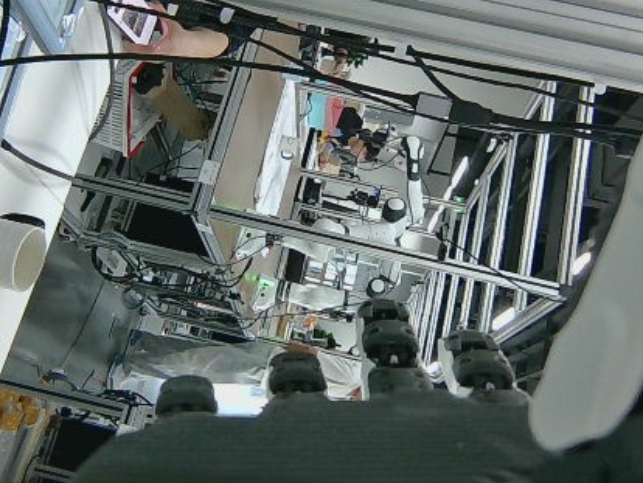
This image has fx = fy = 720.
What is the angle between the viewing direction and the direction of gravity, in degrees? 87
